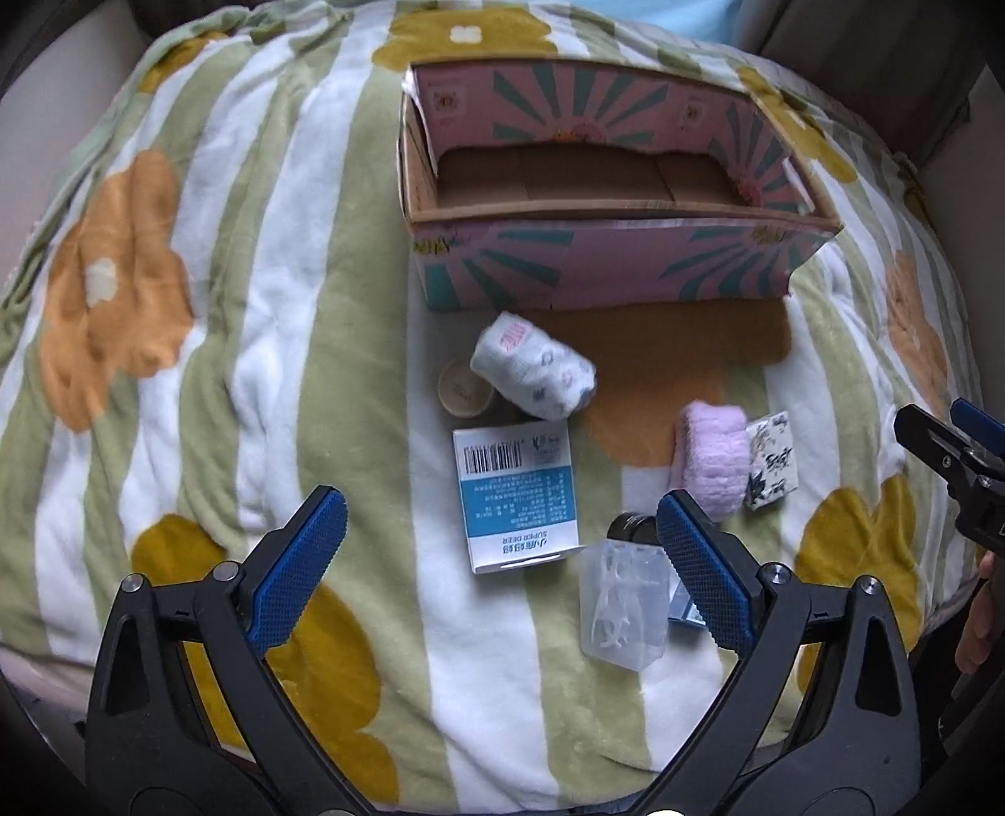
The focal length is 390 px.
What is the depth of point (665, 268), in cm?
23.8
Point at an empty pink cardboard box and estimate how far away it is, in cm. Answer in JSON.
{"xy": [602, 264], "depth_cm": 22.6}
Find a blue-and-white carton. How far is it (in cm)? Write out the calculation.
Position in the image: (516, 495)
Opposite edges: (461, 503), (574, 488)
Size in the image = √((574 − 461)² + (503 − 488)²) = 114 px
Physical size ≈ 6.5 cm
Distance from the camera = focal length × physical size / size in the image = 390 × 6.5 / 114 = 22.2 cm
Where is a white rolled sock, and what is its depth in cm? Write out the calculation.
Position in the image: (534, 368)
Opposite edges: (511, 403), (554, 338)
Size in the image = √((554 − 511)² + (403 − 338)²) = 78 px
Physical size ≈ 4.1 cm
Distance from the camera = focal length × physical size / size in the image = 390 × 4.1 / 78 = 20.5 cm
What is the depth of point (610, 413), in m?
0.25
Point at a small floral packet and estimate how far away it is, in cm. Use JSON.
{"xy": [771, 459], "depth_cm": 23.0}
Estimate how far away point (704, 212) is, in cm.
18.3
